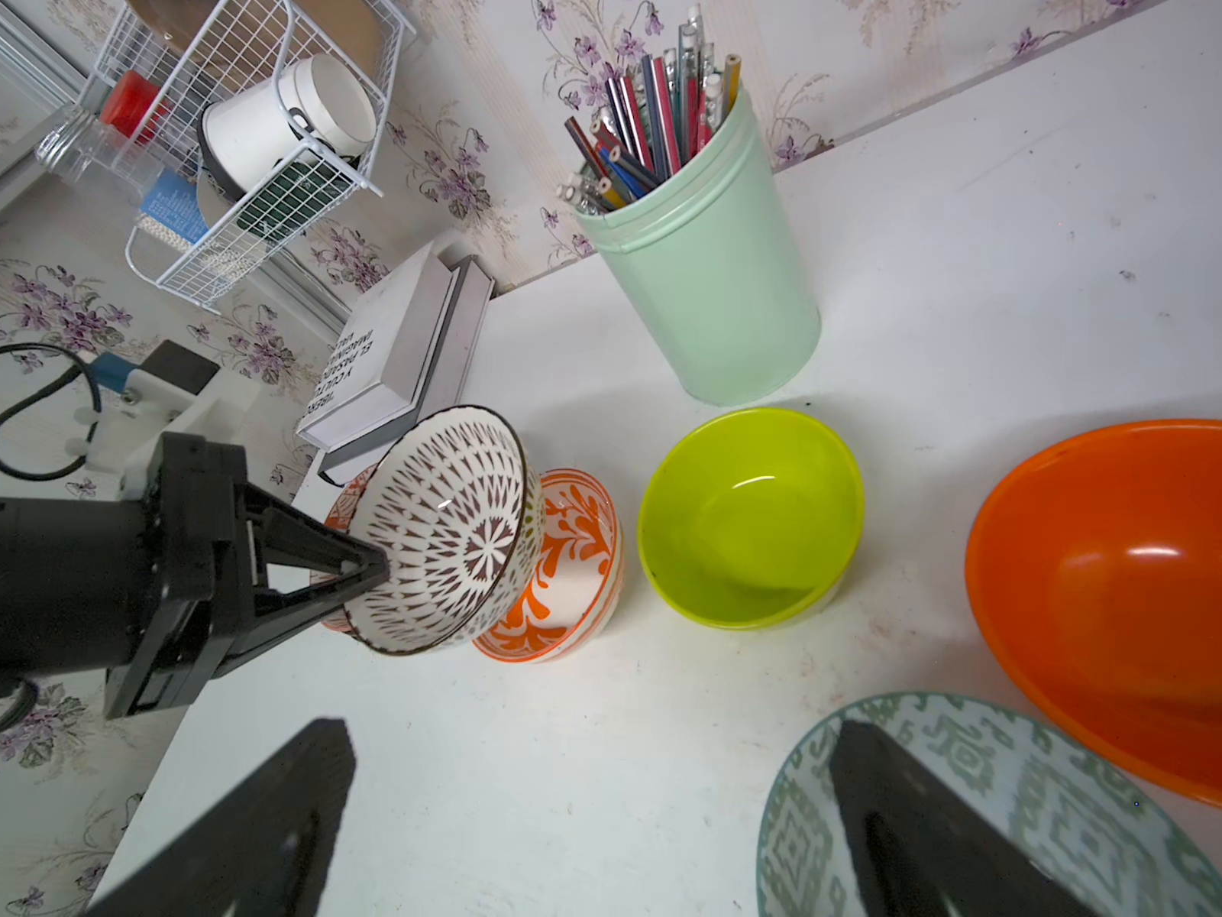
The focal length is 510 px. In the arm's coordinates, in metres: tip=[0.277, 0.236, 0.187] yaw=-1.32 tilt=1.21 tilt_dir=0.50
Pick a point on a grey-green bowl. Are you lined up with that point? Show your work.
Grey-green bowl: pixel (1082, 801)
Where the gripper would land if lowered straight down: (786, 819)
Gap right in the image ≈ 0.084 m
Gap up in the image ≈ 0.001 m
Image right, in the arm's axes = (cos(yaw), sin(yaw)) = (cos(-1.32), sin(-1.32)) = (0.248, -0.969)
Image up, in the arm's axes = (-sin(yaw), cos(yaw)) = (0.969, 0.248)
Move = gap right * image right + gap up * image up = 0.084 * (0.248, -0.969) + 0.001 * (0.969, 0.248) = (0.022, -0.081) m
Target = tip + move = (0.277, 0.236) + (0.022, -0.081) = (0.299, 0.155) m
Length of the move = sqrt(0.022^2 + (-0.081)^2) = 0.084 m
Lined up (within 0.02 m)? 0.084 >= 0.02, so no
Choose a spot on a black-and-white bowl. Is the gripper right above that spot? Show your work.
Black-and-white bowl: pixel (449, 541)
Where the gripper would land if lowered straight down: (786, 819)
Gap right in the image ≈ -0.144 m
Gap up in the image ≈ 0.124 m
Image right, in the arm's axes = (cos(yaw), sin(yaw)) = (cos(-1.32), sin(-1.32)) = (0.248, -0.969)
Image up, in the arm's axes = (-sin(yaw), cos(yaw)) = (0.969, 0.248)
Move = gap right * image right + gap up * image up = -0.144 * (0.248, -0.969) + 0.124 * (0.969, 0.248) = (0.084, 0.170) m
Target = tip + move = (0.277, 0.236) + (0.084, 0.170) = (0.361, 0.406) m
Length of the move = sqrt(0.084^2 + 0.170^2) = 0.190 m
Lined up (within 0.02 m)? 0.190 >= 0.02, so no
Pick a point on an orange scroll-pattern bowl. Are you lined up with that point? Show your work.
Orange scroll-pattern bowl: pixel (558, 571)
Where the gripper would land if lowered straight down: (786, 819)
Gap right in the image ≈ -0.130 m
Gap up in the image ≈ 0.139 m
Image right, in the arm's axes = (cos(yaw), sin(yaw)) = (cos(-1.32), sin(-1.32)) = (0.248, -0.969)
Image up, in the arm's axes = (-sin(yaw), cos(yaw)) = (0.969, 0.248)
Move = gap right * image right + gap up * image up = -0.130 * (0.248, -0.969) + 0.139 * (0.969, 0.248) = (0.102, 0.160) m
Target = tip + move = (0.277, 0.236) + (0.102, 0.160) = (0.379, 0.396) m
Length of the move = sqrt(0.102^2 + 0.160^2) = 0.190 m
Lined up (within 0.02 m)? 0.190 >= 0.02, so no
